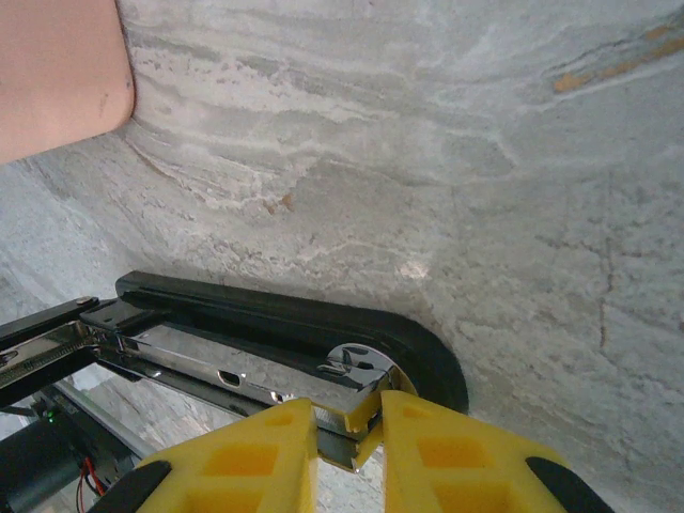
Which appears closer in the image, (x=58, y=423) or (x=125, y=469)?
(x=125, y=469)

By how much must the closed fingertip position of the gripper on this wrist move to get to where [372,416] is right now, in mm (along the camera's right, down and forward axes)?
(5, 0, 0)

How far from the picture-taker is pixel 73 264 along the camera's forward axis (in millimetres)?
229

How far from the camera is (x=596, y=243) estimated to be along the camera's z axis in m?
0.068

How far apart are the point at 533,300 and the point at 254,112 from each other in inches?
3.03

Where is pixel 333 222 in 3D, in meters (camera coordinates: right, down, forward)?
(-0.002, -0.008, 0.101)

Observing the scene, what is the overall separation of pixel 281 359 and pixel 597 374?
0.073 metres

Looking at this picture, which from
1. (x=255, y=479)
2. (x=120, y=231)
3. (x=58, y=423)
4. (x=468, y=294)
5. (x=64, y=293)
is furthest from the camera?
(x=58, y=423)

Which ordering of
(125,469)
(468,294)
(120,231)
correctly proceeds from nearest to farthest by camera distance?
(468,294), (120,231), (125,469)

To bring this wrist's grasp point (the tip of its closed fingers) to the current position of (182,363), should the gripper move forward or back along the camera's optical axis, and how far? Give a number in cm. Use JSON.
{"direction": "forward", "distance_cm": 3.2}

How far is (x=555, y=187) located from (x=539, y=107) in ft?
0.043

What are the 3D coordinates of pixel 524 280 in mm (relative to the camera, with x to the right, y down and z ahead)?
(34, 4, 77)

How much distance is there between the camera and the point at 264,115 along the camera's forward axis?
0.333 feet

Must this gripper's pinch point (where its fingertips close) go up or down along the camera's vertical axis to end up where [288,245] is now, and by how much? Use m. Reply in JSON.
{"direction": "up", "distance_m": 0.039}

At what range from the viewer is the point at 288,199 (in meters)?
0.107

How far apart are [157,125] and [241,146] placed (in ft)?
0.129

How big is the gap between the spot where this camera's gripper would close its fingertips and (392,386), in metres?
0.012

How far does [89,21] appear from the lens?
0.113 meters

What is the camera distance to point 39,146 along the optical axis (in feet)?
0.377

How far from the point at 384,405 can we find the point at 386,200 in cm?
4.2

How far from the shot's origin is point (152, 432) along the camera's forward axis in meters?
0.254

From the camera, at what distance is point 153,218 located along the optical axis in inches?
6.08

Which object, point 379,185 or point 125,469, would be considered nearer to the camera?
point 379,185

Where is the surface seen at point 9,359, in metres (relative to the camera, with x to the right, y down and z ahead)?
(-0.116, 0.035, 0.143)

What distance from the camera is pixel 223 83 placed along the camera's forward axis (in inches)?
4.18

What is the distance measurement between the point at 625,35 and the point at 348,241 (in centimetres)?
6.3

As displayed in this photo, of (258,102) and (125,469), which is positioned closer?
(258,102)
